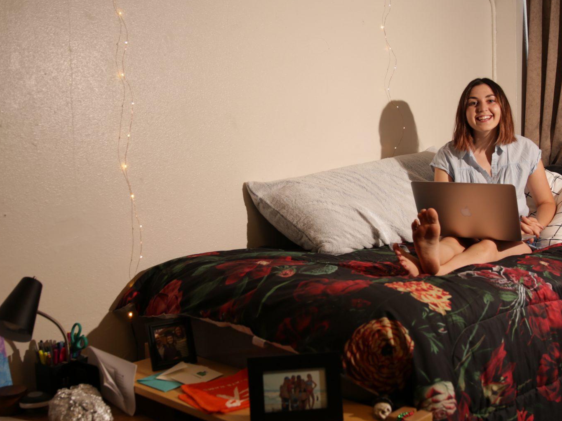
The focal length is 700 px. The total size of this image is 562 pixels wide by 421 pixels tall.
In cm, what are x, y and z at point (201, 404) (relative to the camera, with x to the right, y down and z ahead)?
(-19, 47, 167)

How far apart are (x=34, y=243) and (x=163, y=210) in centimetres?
47

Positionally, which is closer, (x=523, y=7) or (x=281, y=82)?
(x=281, y=82)

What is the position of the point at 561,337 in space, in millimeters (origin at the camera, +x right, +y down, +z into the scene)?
(788, 358, 1909)

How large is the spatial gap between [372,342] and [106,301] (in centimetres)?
109

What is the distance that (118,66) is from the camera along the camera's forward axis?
2323mm

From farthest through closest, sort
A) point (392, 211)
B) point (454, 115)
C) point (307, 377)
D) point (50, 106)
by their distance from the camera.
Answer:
point (454, 115) → point (392, 211) → point (50, 106) → point (307, 377)

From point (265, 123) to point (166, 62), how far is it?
0.49 metres

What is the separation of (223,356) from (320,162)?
1.19m

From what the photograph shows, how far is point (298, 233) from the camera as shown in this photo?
2514 millimetres

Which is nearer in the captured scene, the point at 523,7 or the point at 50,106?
the point at 50,106

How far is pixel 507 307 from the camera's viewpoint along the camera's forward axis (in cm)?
180

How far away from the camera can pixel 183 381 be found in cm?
187

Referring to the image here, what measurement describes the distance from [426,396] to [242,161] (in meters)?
1.40

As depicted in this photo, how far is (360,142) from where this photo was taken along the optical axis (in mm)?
3179

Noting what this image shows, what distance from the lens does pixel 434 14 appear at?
141 inches

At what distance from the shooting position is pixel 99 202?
2.29 metres

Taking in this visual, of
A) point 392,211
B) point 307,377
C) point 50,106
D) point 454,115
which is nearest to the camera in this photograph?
point 307,377

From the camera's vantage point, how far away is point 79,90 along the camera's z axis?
2235mm

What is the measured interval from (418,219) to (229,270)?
585mm

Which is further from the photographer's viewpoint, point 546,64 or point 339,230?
point 546,64

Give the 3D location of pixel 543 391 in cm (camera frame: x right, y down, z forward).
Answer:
(70, 48, 182)

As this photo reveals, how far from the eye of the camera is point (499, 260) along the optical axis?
221cm
